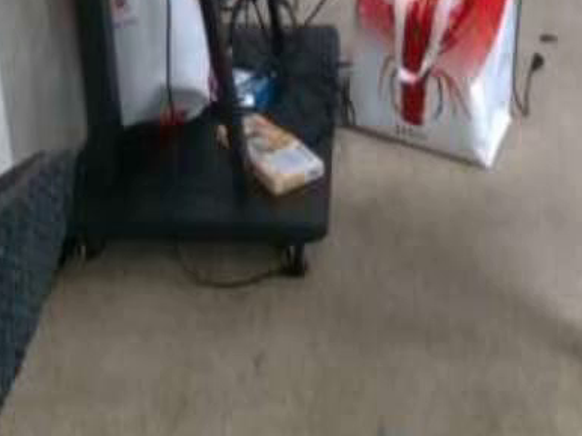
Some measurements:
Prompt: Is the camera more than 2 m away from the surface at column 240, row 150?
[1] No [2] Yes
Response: 1

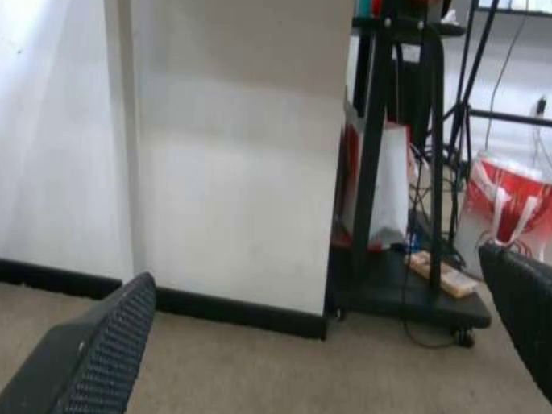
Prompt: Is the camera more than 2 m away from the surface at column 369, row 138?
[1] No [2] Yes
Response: 1

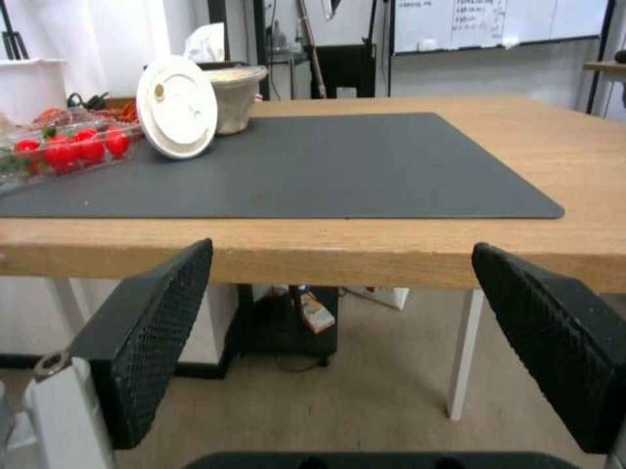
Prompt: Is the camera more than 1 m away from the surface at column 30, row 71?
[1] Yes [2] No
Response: 2

